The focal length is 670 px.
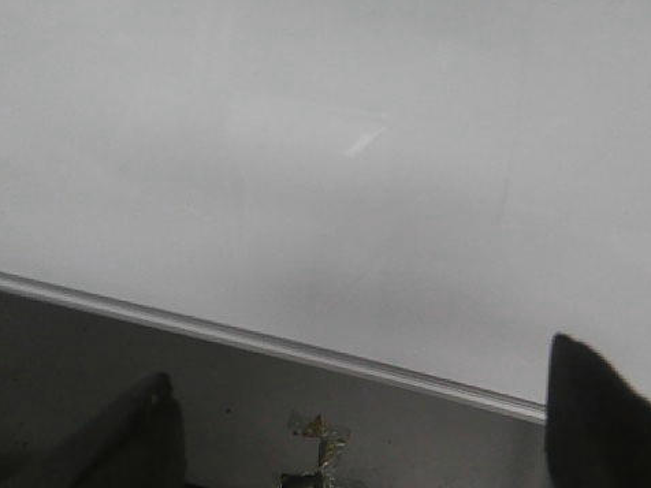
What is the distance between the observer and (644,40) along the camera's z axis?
0.244 m

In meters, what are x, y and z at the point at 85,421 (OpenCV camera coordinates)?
(-0.378, 0.281, 1.097)

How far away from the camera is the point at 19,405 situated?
1.104m

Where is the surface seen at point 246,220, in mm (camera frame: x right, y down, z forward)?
(-41, -12, 353)

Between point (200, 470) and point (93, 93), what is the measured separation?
866 millimetres

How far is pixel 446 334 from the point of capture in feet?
1.236

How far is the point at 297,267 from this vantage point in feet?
1.208

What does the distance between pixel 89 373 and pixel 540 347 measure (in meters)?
0.911

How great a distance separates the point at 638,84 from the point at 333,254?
16.8cm

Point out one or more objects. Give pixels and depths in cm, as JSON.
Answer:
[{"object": "whiteboard", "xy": [360, 97], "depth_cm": 29.0}, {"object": "worktop", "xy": [305, 220], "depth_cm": 34.4}]

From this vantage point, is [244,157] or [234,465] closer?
[244,157]

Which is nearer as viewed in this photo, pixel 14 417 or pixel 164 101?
pixel 164 101

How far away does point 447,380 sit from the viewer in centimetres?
40.4

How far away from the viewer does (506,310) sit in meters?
0.354

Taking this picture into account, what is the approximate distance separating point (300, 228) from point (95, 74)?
12.1 cm

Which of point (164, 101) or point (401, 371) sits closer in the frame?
point (164, 101)

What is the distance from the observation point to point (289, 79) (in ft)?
0.958

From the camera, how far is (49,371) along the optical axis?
1.117 meters
